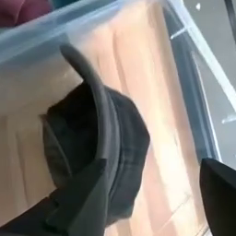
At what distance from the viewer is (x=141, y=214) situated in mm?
347

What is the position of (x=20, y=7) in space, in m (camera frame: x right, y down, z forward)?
(-0.067, -0.076, 0.208)

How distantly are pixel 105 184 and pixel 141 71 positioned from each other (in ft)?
1.003

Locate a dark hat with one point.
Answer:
[98,151]

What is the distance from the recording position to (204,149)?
411 millimetres

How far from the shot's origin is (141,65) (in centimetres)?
38.5

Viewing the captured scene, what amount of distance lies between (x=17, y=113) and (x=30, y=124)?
0.017m

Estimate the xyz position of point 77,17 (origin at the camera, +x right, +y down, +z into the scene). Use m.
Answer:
(-0.028, -0.068, 0.204)

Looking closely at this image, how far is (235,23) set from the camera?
203.5 centimetres

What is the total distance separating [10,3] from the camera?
202 mm

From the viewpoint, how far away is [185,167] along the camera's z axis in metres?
0.392

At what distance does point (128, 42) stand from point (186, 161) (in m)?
0.174

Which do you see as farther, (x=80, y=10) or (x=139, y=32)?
(x=139, y=32)

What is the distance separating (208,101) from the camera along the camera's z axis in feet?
1.393

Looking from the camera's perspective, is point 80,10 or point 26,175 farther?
point 26,175

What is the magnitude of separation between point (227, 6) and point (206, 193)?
225.3cm

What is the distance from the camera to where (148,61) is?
1.286 ft

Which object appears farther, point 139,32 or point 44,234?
point 139,32
